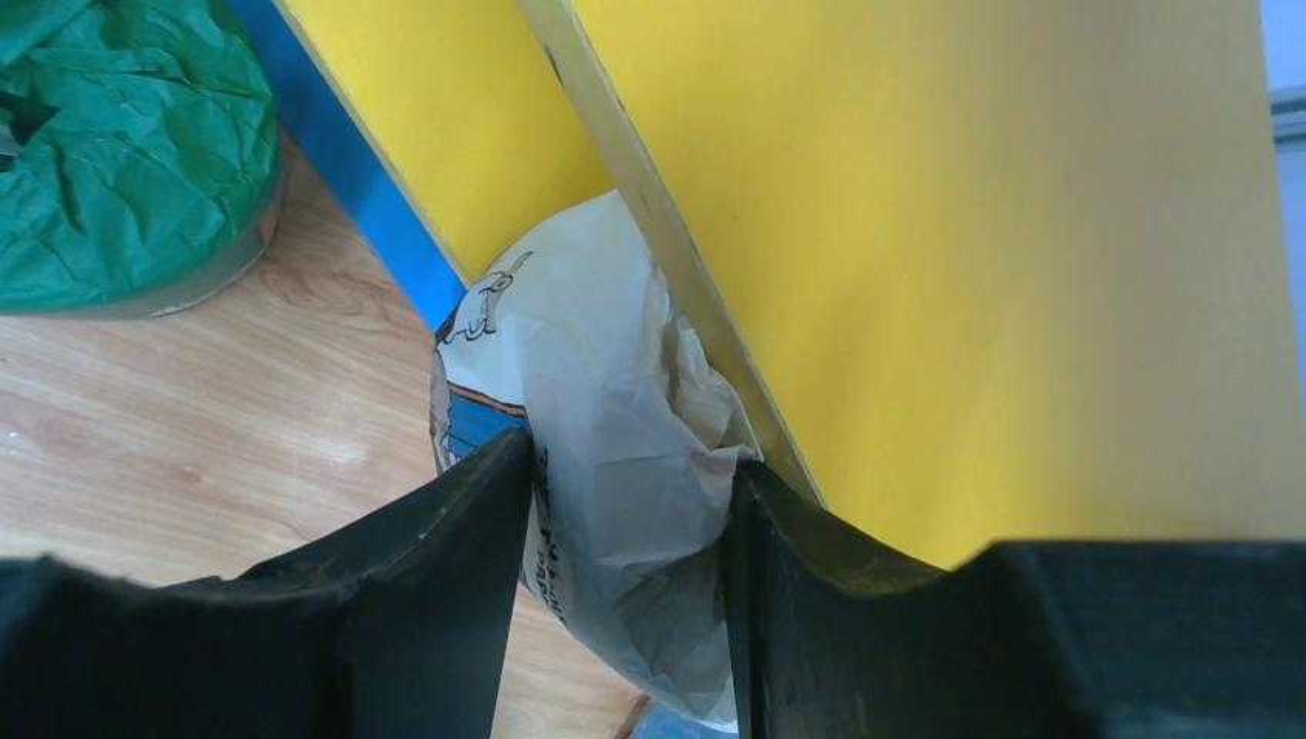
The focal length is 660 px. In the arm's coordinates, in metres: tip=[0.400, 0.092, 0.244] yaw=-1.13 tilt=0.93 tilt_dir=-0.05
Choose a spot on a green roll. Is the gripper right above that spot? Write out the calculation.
Green roll: at (137, 111)
Going straight down, the gripper lands at: (619, 445)
Offset right in the image ~ -0.093 m
Offset up in the image ~ 0.085 m
Image right, in the arm's axes = (cos(yaw), sin(yaw)) = (cos(-1.13), sin(-1.13)) = (0.427, -0.904)
Image up, in the arm's axes = (-sin(yaw), cos(yaw)) = (0.904, 0.427)
Move = offset right * image right + offset up * image up = -0.093 * (0.427, -0.904) + 0.085 * (0.904, 0.427) = (0.037, 0.120) m
Goal = tip + move = (0.400, 0.092) + (0.037, 0.120) = (0.437, 0.212) m
Length of the move = sqrt(0.037**2 + 0.120**2) = 0.126 m
Lined up (within 0.02 m)? 0.126 >= 0.02, so no
